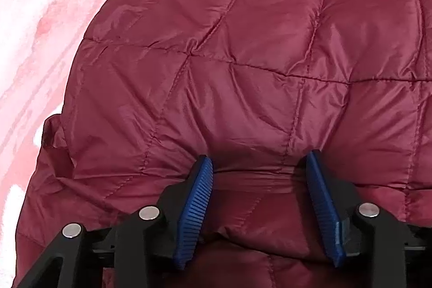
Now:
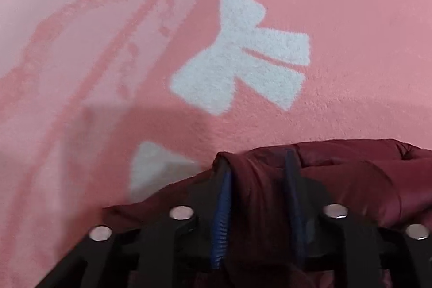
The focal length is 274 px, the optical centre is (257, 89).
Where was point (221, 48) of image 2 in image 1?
hidden
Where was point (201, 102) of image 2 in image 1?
hidden
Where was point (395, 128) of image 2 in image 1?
hidden
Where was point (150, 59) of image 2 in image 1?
[34, 118]
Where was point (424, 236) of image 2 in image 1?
on the gripper
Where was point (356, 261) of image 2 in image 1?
on the gripper
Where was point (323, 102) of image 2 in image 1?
hidden
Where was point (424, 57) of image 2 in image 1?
hidden
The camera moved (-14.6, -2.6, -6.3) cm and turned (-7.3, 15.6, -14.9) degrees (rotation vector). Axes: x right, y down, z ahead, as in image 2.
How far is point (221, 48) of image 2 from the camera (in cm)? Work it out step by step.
Same point in image 1: hidden, so can't triangulate
Depth by eye ≈ 19.4 cm
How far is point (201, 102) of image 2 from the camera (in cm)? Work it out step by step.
Same point in image 1: hidden, so can't triangulate
Depth by eye ≈ 16.6 cm
